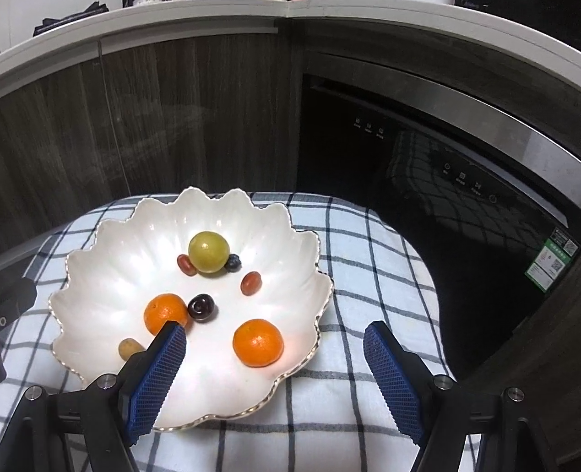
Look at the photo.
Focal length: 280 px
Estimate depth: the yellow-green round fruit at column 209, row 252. ~299mm
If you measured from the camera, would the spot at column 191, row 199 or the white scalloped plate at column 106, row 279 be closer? The white scalloped plate at column 106, row 279
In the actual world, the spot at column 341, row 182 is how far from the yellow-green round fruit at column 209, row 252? ~368mm
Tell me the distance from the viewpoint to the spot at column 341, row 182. ~582mm
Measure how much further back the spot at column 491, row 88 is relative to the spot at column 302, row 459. ~70mm
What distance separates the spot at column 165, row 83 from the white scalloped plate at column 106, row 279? ~371mm
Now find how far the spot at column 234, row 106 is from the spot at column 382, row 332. ~564mm
